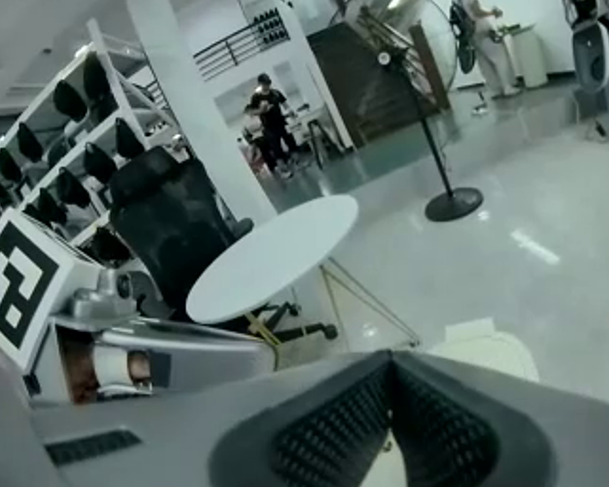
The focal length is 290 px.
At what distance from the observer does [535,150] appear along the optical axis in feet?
5.408

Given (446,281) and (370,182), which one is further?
(370,182)

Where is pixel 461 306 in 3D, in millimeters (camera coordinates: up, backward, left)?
(-272, -1031, -618)

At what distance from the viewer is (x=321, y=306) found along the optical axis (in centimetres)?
161.1

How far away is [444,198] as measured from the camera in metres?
1.777

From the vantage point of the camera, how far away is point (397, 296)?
4.316 feet

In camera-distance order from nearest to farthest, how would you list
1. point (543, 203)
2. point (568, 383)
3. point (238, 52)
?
1. point (568, 383)
2. point (543, 203)
3. point (238, 52)

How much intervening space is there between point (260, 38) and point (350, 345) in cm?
745.7

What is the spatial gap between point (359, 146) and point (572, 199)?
285.1cm

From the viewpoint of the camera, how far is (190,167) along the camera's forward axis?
1.370m

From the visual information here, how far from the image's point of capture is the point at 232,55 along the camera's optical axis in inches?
245.96

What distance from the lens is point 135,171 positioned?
4.309ft

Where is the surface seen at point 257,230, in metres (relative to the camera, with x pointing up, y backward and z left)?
(0.041, -0.953, 0.152)

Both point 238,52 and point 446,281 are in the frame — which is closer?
point 446,281

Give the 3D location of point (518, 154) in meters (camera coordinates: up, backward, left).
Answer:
(0.700, -1.751, -1.657)

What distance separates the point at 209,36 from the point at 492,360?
332.42 inches

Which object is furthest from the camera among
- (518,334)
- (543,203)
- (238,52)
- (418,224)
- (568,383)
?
(238,52)

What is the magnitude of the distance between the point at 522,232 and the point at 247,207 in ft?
5.928

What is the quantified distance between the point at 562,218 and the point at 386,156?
5.853 feet

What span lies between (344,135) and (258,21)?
196.96 inches

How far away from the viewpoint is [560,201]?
1098mm

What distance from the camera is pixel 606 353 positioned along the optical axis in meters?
0.508

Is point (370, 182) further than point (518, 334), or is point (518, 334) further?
point (370, 182)
